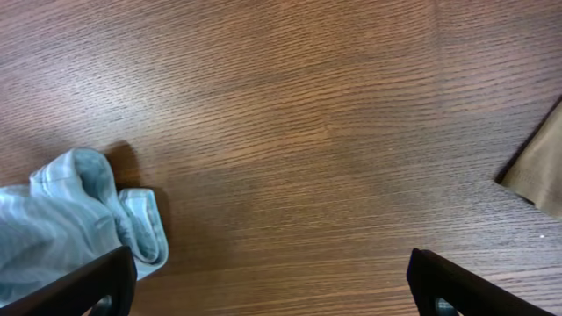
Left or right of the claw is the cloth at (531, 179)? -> right
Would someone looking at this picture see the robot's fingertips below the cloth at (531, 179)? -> yes
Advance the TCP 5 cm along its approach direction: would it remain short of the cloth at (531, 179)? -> yes
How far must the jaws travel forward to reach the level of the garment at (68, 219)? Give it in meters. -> ~0.105 m
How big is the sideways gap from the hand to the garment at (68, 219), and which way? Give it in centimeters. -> left by 16.2 cm
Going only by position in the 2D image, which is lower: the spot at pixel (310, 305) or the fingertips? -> the spot at pixel (310, 305)
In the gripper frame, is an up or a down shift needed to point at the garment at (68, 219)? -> down
